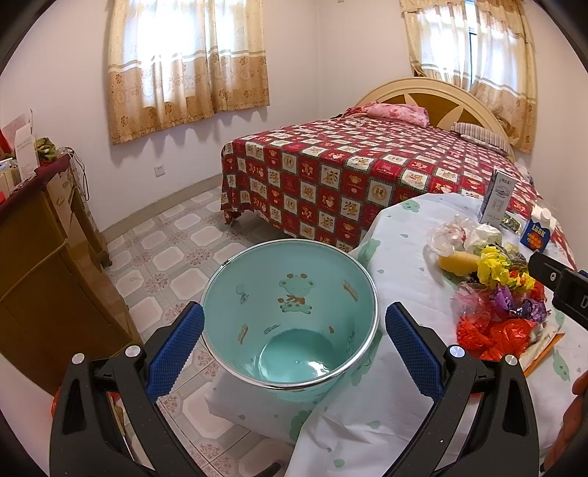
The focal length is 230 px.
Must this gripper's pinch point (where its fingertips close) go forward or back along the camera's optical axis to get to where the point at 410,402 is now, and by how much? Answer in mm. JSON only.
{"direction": "forward", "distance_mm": 22}

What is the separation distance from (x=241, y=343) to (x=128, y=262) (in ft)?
4.275

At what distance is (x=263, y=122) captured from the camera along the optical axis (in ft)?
7.004

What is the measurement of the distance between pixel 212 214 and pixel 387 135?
51.02 inches

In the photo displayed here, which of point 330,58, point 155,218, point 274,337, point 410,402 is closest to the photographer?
point 410,402

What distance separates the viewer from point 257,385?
179 millimetres

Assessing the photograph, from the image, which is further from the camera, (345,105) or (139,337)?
(345,105)

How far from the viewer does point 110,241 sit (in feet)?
4.510

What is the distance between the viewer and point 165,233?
1.434 m

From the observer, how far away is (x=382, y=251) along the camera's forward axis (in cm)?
30.7

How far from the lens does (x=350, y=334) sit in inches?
13.33

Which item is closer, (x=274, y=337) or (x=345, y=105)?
(x=274, y=337)

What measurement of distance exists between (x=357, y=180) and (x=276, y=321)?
515 millimetres

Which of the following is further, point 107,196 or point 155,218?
point 155,218

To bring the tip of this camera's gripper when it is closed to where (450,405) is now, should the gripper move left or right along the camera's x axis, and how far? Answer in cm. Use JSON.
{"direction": "right", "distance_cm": 4.4}

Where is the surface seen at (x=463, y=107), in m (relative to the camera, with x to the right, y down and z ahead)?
(1.705, -1.349, 1.491)

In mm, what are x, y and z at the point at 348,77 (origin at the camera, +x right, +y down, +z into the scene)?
(664, -1988, 2178)

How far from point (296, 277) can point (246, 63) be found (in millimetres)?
2127

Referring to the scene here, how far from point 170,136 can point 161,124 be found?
0.191m

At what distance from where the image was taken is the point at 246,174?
110.8 cm

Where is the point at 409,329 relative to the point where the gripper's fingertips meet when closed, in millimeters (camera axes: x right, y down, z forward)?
(49, 2, -49)

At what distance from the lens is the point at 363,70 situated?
2014 mm

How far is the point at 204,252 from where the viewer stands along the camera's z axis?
1263 mm

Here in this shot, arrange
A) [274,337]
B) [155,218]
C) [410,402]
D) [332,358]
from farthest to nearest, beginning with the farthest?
[155,218], [274,337], [332,358], [410,402]

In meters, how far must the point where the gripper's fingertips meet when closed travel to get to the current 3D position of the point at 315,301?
0.284

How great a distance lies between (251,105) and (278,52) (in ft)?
2.529

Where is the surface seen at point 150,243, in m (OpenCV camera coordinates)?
(-0.996, 0.012, 1.343)
